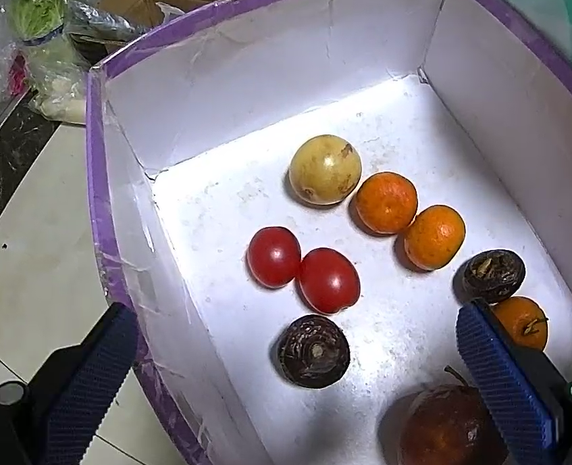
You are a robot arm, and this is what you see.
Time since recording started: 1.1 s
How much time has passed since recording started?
1.1 seconds
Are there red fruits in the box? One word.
Yes
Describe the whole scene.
A white box with purple edges holds several round fruits, including orange, red, yellowish and dark ones. Two dark gripper fingers reach in from the lower corners. Outside the box are a light tiled surface and some plastic-wrapped items at the upper left.
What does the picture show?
It shows a gripper over a white, purple-edged box containing an assortment of small round fruits.
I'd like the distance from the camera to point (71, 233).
Estimated at 29 inches.
